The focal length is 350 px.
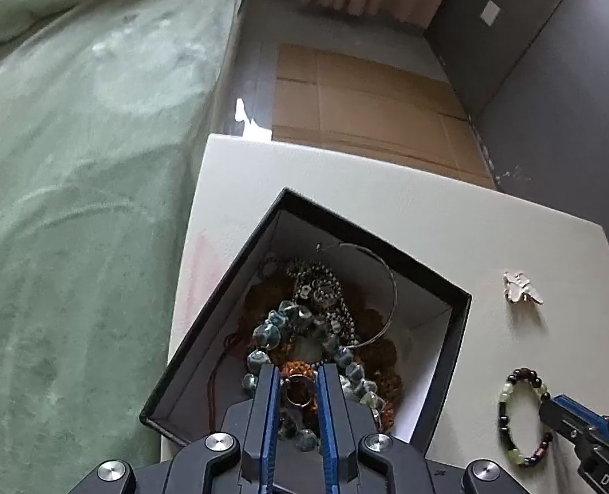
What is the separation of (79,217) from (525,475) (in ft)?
1.125

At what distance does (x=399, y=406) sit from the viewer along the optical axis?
15.2 centimetres

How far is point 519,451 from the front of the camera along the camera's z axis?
0.176 m

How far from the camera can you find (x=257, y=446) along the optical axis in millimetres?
72

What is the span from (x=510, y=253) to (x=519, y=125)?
0.844m

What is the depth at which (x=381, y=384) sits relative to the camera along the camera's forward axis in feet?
0.512

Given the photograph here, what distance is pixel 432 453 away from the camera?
0.550 feet

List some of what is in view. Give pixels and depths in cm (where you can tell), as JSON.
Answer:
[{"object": "black box", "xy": [447, 343], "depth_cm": 14.8}, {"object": "small ring", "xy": [297, 393]}, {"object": "thin silver hoop", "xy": [387, 286]}, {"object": "silver chain", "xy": [321, 292]}]

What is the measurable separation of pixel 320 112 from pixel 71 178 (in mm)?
839

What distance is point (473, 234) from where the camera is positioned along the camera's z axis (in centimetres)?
25.2

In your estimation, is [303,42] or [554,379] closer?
[554,379]

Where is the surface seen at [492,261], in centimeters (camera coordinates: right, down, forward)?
(14.5, 0.8, 24.4)

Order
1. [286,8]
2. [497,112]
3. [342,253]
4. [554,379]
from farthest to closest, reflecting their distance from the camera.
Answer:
[286,8] > [497,112] > [554,379] > [342,253]

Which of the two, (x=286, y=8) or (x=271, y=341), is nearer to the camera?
(x=271, y=341)

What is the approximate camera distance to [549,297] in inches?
9.57

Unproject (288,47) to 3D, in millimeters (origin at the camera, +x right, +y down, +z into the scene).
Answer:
(-50, -702, 1092)

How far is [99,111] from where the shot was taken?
23.5 centimetres

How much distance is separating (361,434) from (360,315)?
105 mm
